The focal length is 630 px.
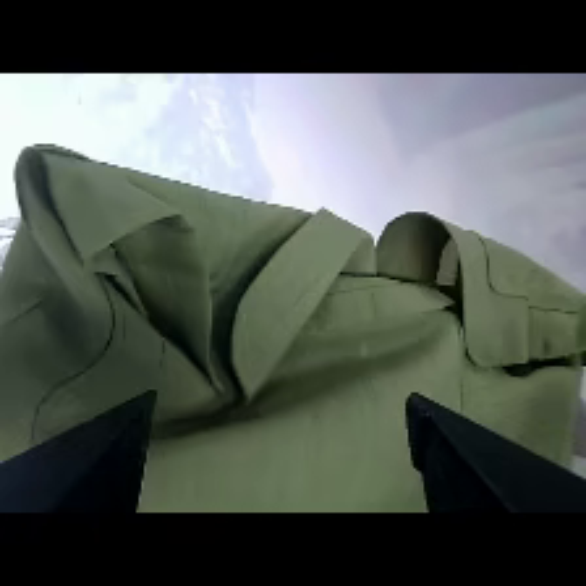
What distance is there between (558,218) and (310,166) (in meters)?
0.300

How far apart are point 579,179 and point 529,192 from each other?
0.091 metres

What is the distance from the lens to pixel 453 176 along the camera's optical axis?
0.465 metres

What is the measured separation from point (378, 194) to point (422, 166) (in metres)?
0.050

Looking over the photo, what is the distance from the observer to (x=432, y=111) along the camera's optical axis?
1.467 ft

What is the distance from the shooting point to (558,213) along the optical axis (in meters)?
0.565

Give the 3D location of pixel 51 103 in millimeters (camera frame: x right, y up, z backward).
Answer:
(-102, 92, -287)

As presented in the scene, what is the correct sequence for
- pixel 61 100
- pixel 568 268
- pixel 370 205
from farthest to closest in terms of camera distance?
pixel 568 268 → pixel 370 205 → pixel 61 100

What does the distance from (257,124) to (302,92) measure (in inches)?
1.55

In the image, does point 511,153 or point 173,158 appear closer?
point 173,158

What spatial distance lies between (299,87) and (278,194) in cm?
6.7

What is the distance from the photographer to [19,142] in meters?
0.279

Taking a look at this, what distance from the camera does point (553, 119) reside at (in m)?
0.552

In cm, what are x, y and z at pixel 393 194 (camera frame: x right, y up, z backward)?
(8.1, 7.4, -42.5)

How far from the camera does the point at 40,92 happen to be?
11.18 inches

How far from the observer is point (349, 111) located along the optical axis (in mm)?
396

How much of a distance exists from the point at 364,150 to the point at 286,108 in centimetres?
6.7

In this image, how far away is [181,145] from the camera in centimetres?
32.5

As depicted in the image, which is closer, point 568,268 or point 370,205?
point 370,205

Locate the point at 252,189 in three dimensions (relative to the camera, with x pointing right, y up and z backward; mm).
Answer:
(-12, 65, -356)

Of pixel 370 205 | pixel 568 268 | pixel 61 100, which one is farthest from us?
pixel 568 268

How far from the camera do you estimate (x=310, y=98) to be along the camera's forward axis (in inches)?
14.80

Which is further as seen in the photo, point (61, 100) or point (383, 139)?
point (383, 139)
